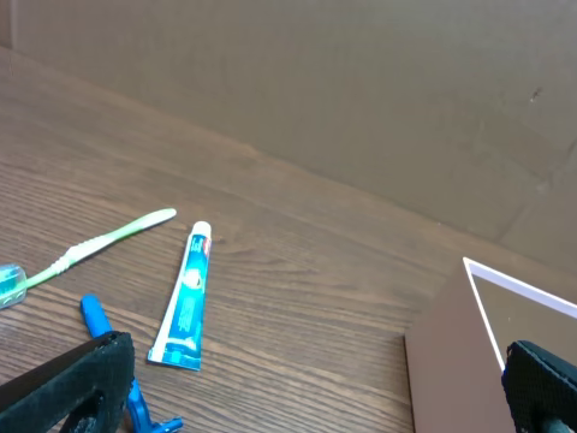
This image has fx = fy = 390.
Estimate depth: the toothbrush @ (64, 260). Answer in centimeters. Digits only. 29.9
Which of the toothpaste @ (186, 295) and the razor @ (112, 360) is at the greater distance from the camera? toothpaste
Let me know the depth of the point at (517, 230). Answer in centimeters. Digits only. 62.6
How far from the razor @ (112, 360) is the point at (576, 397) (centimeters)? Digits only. 9.4
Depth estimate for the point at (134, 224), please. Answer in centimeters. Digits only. 35.8
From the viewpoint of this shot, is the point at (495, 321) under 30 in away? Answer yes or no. Yes
